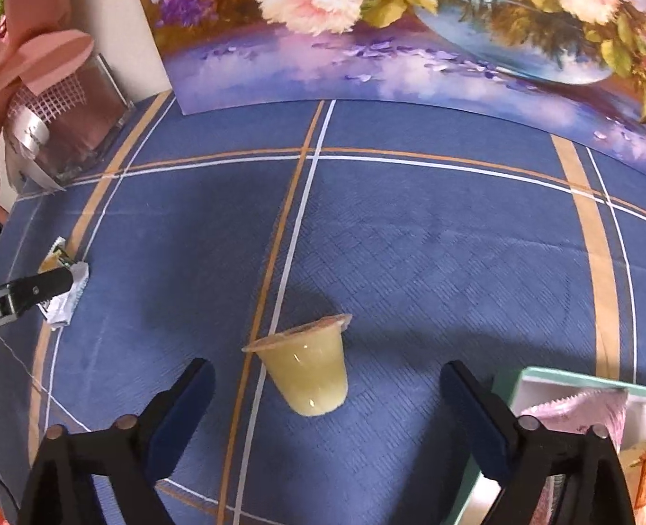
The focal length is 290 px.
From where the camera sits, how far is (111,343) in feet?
0.516

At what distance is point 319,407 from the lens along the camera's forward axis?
107 mm

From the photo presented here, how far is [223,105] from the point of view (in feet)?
0.775

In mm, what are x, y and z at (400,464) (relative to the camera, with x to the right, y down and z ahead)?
(36, 93, 108)

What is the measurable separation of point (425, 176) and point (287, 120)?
0.118 m

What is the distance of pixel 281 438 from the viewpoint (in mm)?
121

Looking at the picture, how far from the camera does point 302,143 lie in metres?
0.198

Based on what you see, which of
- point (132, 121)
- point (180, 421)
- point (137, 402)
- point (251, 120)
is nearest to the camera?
point (180, 421)

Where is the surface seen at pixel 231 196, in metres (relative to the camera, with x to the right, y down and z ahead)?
(-0.062, -0.045, 0.188)

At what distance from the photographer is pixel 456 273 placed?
0.465ft

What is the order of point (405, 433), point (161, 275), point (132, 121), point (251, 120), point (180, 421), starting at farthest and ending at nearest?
point (132, 121) → point (251, 120) → point (161, 275) → point (405, 433) → point (180, 421)

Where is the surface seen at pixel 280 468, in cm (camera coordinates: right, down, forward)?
(-2.1, 10.0, 11.4)

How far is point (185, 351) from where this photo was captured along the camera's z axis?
147 mm

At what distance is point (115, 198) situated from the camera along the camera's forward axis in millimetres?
219

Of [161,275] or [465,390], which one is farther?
[161,275]

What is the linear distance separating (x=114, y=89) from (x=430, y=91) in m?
0.364

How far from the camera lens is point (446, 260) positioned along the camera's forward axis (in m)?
0.146

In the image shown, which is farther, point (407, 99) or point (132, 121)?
point (132, 121)

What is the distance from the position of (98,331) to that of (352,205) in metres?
0.201

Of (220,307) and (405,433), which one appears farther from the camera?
(220,307)

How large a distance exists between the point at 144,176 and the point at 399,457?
0.933 feet

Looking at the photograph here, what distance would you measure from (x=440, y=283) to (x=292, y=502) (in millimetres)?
135

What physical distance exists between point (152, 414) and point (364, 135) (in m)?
0.202
